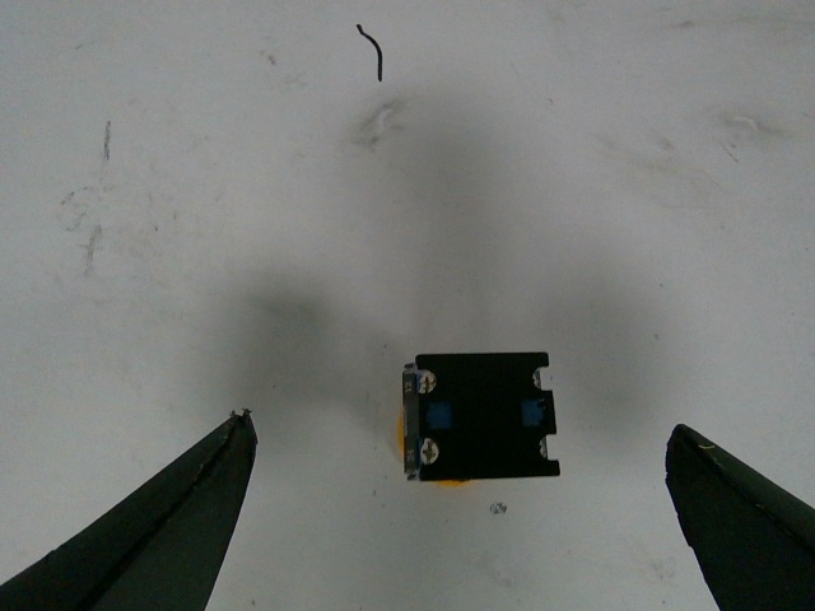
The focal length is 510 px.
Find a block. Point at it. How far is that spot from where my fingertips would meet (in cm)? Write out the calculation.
Where the fingertips would meet: at (452, 420), depth: about 10.2 cm
Block: at (481, 418), depth: about 11.8 cm
Ahead = object depth - fingertip depth = 11.8 - 10.2 = 1.6 cm
Right of the fingertips: about 0.8 cm
Down from the fingertips: about 0.3 cm
Distance = sqrt(ahead^2 + right^2 + down^2) = sqrt(1.6^2 + 0.8^2 + 0.3^2) = 1.8 cm
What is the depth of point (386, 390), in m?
0.194
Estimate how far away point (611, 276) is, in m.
0.212
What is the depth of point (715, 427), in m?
0.195
